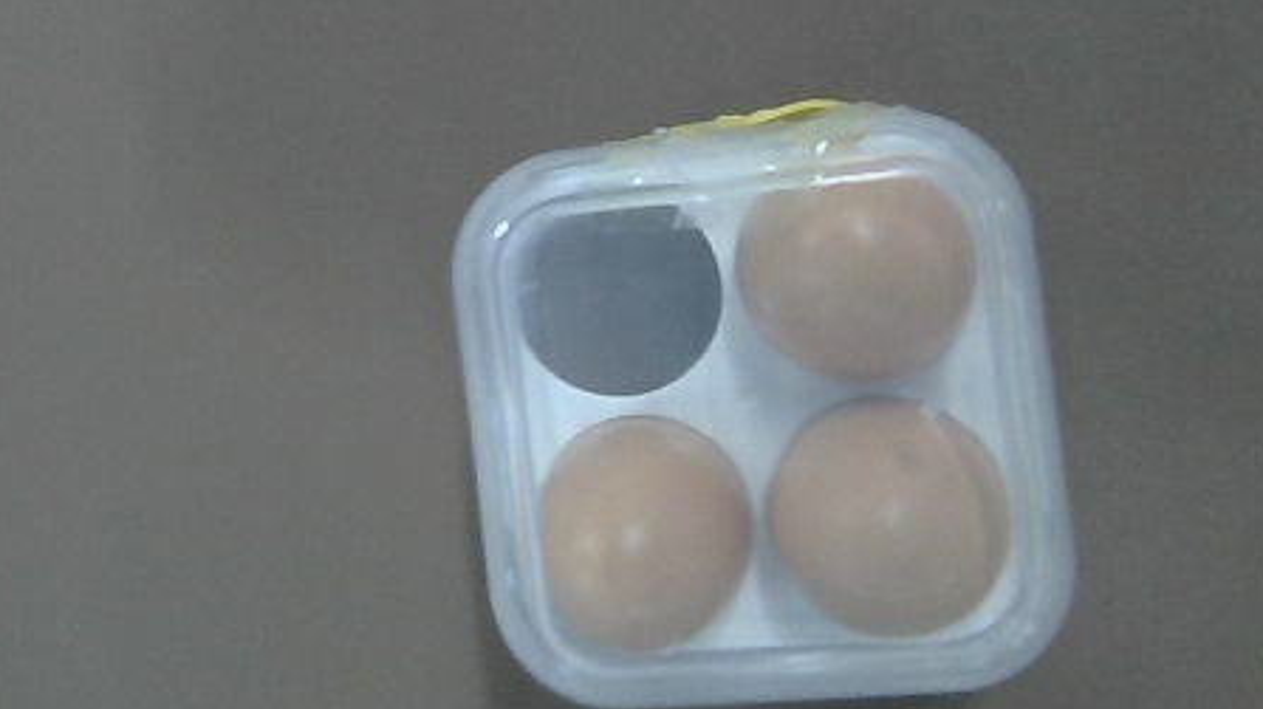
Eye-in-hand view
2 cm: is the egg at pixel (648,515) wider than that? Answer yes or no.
yes
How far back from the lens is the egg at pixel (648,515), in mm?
The egg at pixel (648,515) sits about 241 mm away.
